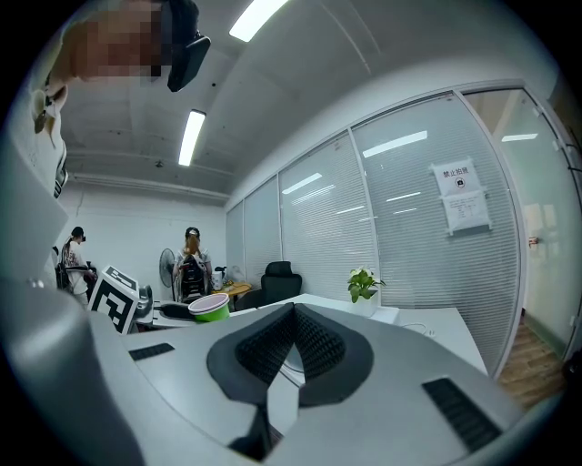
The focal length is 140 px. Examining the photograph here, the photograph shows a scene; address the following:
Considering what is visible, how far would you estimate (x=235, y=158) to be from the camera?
3.079 metres

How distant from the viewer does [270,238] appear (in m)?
1.972

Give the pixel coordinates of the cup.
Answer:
(211, 307)

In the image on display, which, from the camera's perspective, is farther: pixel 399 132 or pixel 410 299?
pixel 399 132

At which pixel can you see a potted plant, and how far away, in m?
(365, 284), 0.356 m

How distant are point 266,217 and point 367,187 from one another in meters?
1.458

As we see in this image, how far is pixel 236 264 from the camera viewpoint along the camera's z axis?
2776mm

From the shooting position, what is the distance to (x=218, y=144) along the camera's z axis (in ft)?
8.346

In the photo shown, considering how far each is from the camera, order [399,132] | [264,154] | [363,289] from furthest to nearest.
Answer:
[264,154], [399,132], [363,289]

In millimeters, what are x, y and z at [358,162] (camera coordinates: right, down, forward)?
(618, -653, 1128)

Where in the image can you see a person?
(193,260)

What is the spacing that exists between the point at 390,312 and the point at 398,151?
121.4cm

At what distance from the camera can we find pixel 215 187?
3286 mm

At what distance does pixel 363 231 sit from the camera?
109.0 cm

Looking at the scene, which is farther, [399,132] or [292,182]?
[292,182]

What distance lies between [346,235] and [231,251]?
8.750 ft

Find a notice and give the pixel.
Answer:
(459, 198)

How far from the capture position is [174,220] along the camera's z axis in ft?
8.710

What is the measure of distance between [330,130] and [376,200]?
3.299 feet

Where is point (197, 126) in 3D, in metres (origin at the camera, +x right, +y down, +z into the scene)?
(-1.261, -1.406, 1.342)

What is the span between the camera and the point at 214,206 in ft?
10.838
